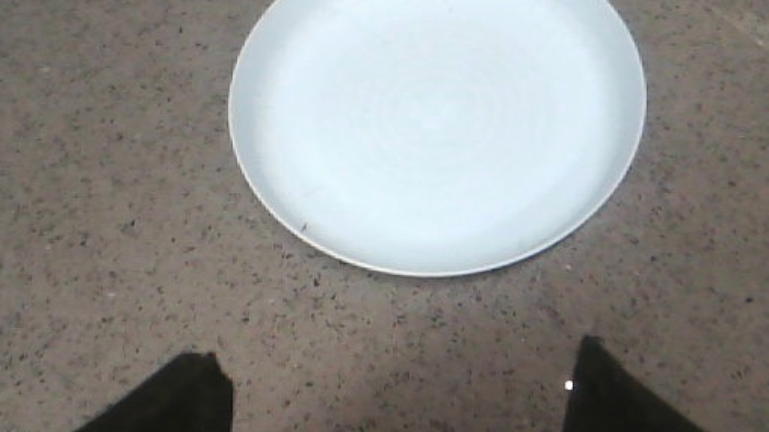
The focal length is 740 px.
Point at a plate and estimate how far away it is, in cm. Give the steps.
Location: (438, 92)
Endpoints: (228, 104), (644, 104)
Apparent size = 644 - 228 = 416 px
Actual size ≈ 18.3 cm
Depth = focal length · actual size / apparent size = 740 · 18.3 / 416 = 32.6 cm
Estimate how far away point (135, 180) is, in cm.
34.4
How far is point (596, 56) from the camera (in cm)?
34.2
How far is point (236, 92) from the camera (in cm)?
33.6
